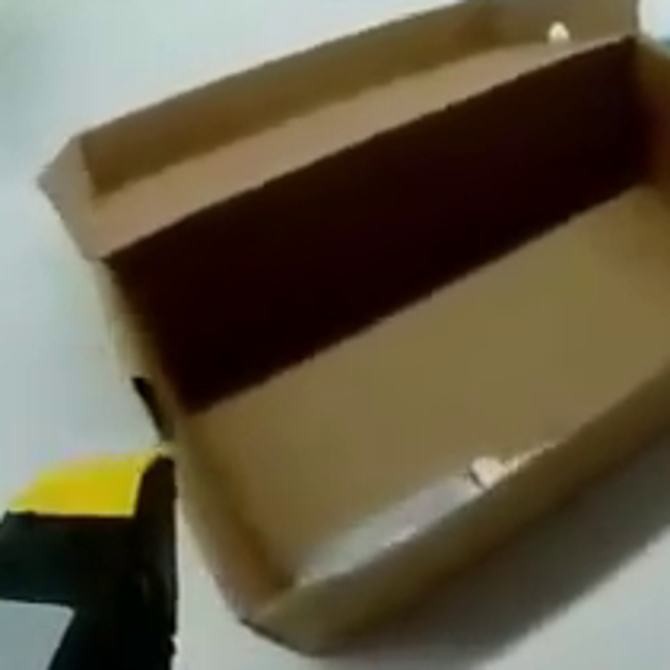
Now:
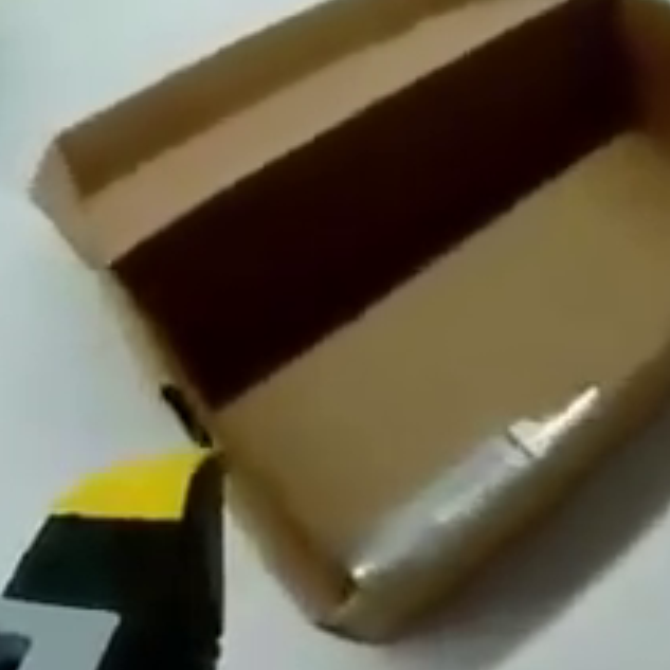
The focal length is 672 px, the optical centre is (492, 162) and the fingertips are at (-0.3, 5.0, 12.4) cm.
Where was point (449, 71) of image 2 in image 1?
[458, 109]
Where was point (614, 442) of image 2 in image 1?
[573, 487]
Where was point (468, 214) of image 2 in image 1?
[473, 250]
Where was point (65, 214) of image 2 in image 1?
[73, 207]
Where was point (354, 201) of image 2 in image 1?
[354, 226]
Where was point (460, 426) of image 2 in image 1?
[430, 455]
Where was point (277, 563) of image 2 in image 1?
[216, 558]
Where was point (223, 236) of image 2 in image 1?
[223, 244]
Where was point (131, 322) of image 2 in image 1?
[118, 315]
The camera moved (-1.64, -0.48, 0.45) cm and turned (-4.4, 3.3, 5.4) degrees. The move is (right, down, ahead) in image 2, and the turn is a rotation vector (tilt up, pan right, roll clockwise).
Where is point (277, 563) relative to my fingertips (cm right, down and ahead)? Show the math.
Match in image 1: (216, 558)
Lens distortion: too large to triangulate
Depth by eye ≈ 15.2 cm
Right of the camera ≈ -5.8 cm
Down from the camera ≈ 10.9 cm
From the fingertips = (right, down, depth) − fingertips = (-5.8, 10.9, 15.2) − (-0.3, 5.0, 12.4) = (-5.5, 5.9, 2.8) cm
Is that point where the fingertips would close? no
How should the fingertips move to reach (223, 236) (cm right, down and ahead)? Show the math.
Match in image 1: (223, 244)
Lens distortion: noticeable, but triangulation still works here
With the camera's turn undone = (223, 244) rotated by (4.4, -3.3, -5.4) degrees = (186, 221)
Shift in x = 186 − 223 = -37 px
Pixels from centre = 186 − 492 = -306 px
Depth = (focal length × move right − pixels from centre × move ahead) ÷ shift = (672 × (-1.64) − (-306) × 0.45) ÷ (-37) = (-1102.08 − (-137.7)) ÷ (-37) = -964.38 ÷ (-37) = 26.1 cm
Right of the camera ≈ -11.0 cm
Down from the camera ≈ 3.0 cm
From the fingertips = (right, down, depth) − fingertips = (-11.0, 3.0, 26.1) − (-0.3, 5.0, 12.4) = (-10.7, -2.0, 13.7) cm
Is that point where the fingertips would close? no
